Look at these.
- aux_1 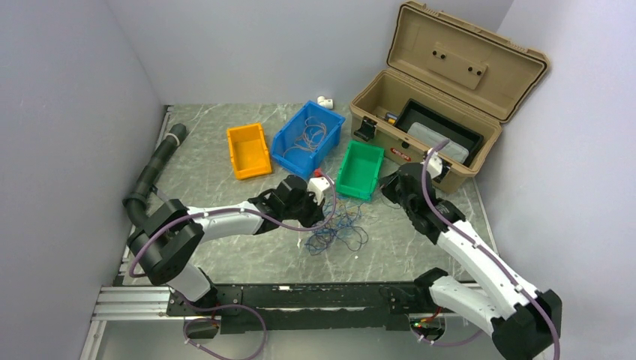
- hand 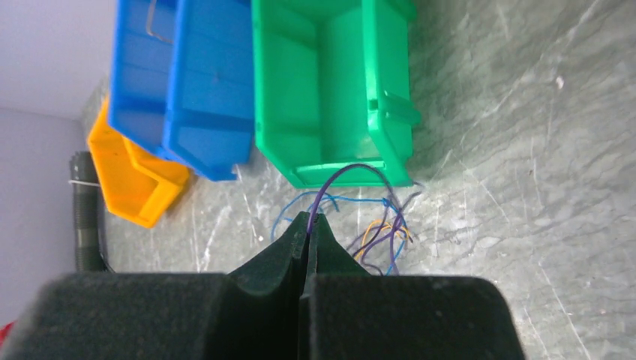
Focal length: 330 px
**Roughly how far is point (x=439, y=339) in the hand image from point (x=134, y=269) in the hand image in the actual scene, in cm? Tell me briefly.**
About 71.5 cm.

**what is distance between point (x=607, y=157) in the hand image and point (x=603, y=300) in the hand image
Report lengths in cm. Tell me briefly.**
I get 9.1 cm.

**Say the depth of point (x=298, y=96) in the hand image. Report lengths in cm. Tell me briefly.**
It's roughly 31.3 cm from the lens.

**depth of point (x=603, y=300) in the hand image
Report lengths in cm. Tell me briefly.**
Somewhere near 20.6 cm.

